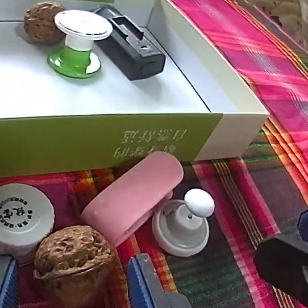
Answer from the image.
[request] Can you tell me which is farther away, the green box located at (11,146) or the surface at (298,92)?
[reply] The surface at (298,92)
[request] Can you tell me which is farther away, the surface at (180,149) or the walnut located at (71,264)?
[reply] The surface at (180,149)
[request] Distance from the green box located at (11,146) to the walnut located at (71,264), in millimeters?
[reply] 53 mm
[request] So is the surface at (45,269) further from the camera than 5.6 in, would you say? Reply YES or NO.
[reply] NO
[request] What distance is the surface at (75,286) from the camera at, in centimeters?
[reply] 10.3 cm
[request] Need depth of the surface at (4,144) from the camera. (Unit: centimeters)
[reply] 12.4 cm
